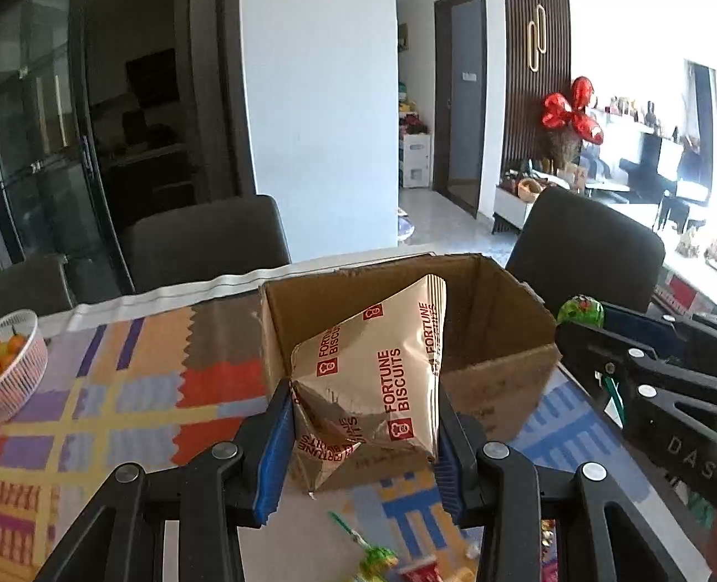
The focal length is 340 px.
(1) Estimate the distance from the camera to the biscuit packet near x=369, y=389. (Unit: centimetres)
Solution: Approximately 9.5 cm
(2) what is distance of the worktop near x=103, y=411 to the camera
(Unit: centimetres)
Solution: Approximately 34.7 cm
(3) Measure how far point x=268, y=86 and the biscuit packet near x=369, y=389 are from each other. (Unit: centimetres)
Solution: Approximately 131.3 cm
